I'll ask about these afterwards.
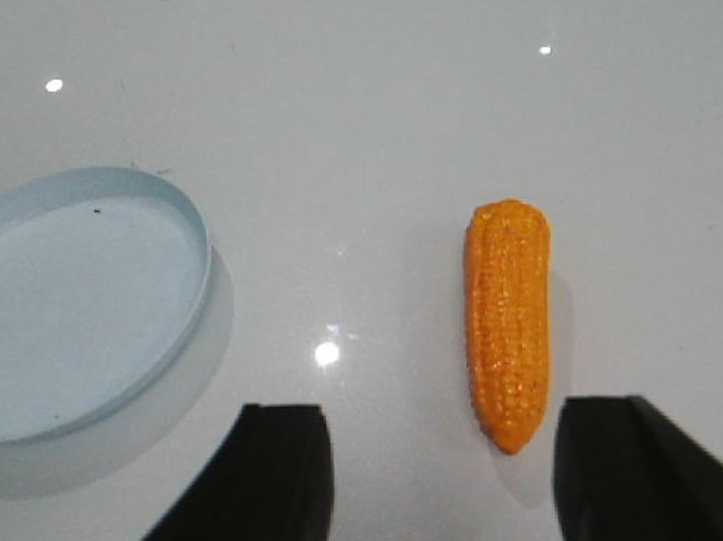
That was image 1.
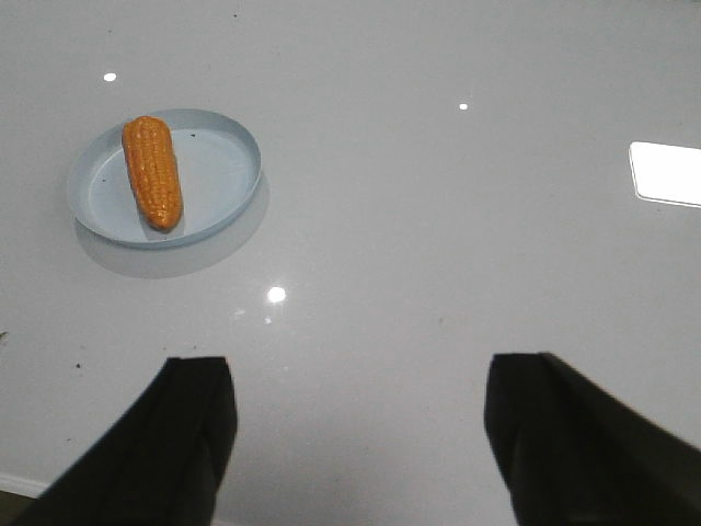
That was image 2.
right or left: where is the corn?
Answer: left
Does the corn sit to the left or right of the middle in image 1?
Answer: right
